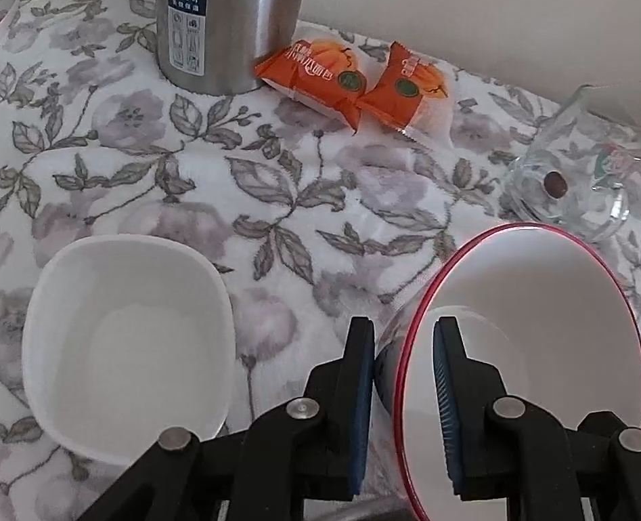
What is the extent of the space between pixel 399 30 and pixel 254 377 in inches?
14.96

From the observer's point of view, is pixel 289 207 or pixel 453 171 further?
pixel 453 171

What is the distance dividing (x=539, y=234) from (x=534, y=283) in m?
0.024

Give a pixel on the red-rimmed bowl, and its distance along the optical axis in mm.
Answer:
[525, 354], 161 mm

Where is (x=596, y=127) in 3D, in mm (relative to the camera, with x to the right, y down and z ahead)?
(192, -92, 235)

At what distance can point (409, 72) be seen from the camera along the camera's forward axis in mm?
320

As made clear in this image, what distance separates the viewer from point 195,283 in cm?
20.4

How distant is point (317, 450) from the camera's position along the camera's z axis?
0.247ft

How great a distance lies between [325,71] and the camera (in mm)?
307

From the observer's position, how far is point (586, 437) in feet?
0.222

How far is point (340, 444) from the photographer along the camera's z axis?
76 millimetres

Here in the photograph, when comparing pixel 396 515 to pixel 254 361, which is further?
pixel 254 361

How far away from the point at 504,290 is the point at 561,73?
1.348 ft

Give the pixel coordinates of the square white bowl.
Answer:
(126, 347)

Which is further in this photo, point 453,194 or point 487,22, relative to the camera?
point 487,22

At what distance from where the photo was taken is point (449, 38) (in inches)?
15.80

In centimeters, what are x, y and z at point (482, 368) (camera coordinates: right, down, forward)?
(3.8, 2.7, 9.2)

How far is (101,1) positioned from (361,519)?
0.520 m

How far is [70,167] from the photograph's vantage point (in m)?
0.269
